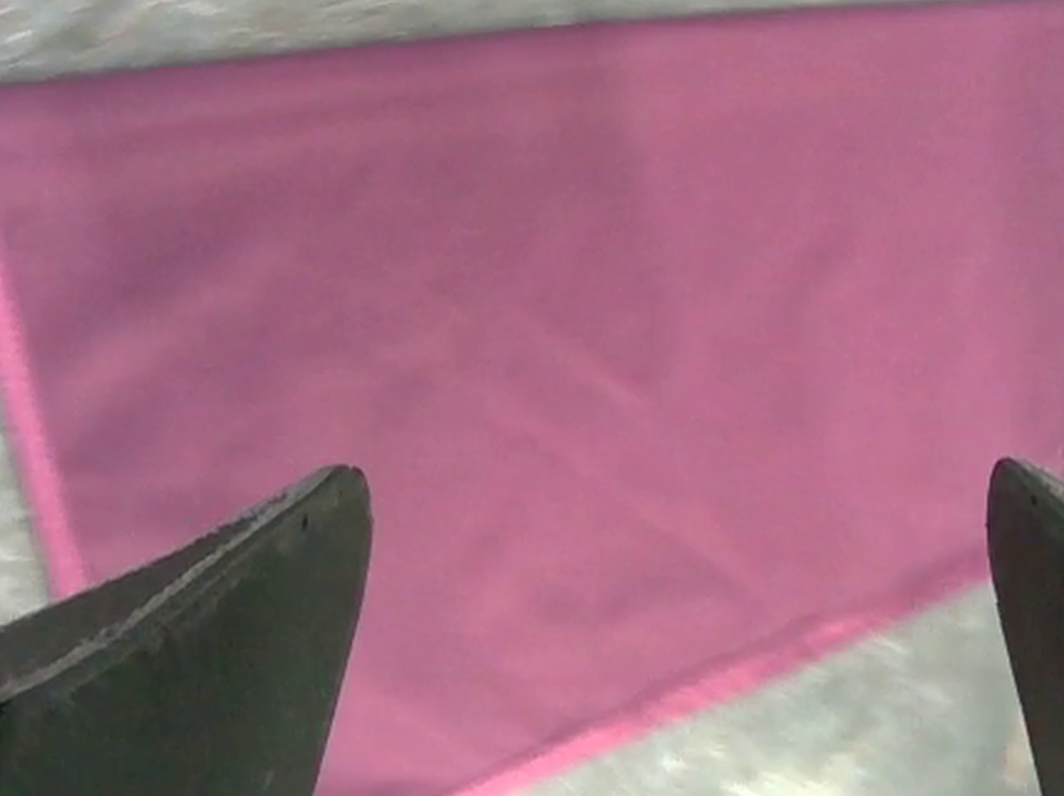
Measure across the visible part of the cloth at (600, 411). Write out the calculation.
Real size ≈ 23.8 cm
Endpoints: (558, 31), (636, 731)
Size in the image = sqrt((636 - 558)^2 + (731 - 31)^2) = 704 px
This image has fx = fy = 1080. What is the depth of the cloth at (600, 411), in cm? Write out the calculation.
Distance from the camera = focal length * real size / size in the image = 1080 * 23.8 / 704 = 36.5 cm
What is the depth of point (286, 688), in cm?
11.6
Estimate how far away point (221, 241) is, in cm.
29.1
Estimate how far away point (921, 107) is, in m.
0.421
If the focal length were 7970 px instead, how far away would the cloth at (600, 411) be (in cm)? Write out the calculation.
Distance from the camera = focal length * real size / size in the image = 7970 * 23.8 / 704 = 269.4 cm
